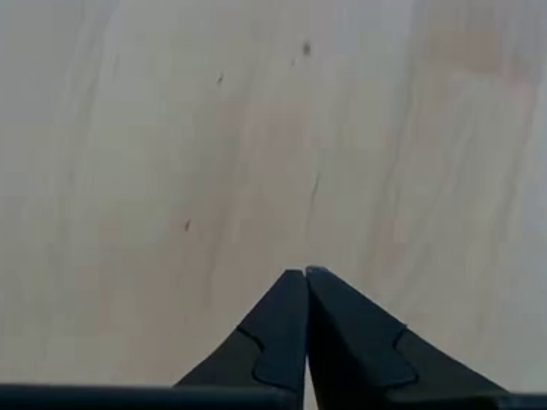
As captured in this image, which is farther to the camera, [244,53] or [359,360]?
[244,53]

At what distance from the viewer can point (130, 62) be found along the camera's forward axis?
15.9 cm

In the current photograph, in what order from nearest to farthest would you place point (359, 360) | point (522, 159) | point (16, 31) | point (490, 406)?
point (490, 406)
point (359, 360)
point (16, 31)
point (522, 159)

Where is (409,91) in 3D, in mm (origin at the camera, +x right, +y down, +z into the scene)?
(49, -41, 177)

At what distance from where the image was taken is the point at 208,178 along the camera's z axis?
0.163 meters

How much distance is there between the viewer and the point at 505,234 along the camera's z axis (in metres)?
0.184

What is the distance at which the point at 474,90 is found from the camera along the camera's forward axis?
7.09 inches

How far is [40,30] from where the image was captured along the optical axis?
153 mm

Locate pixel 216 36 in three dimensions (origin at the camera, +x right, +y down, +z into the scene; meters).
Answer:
(-0.020, -0.059, 0.164)

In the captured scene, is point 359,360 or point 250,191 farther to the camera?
point 250,191

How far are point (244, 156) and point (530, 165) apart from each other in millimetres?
108

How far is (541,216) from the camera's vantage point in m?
0.186

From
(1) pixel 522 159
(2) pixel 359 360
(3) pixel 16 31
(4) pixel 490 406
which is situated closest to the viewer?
(4) pixel 490 406

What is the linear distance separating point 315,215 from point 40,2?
0.387ft

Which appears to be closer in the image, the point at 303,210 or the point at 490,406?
the point at 490,406

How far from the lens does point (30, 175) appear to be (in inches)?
6.00

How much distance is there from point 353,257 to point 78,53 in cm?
11.8

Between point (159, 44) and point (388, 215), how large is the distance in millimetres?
101

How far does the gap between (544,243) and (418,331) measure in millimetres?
60

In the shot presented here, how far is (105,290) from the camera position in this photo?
0.514 feet

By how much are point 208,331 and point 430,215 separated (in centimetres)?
9.0

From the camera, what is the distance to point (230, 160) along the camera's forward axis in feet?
0.540

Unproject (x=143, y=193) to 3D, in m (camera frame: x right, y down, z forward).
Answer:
(-0.044, -0.004, 0.159)
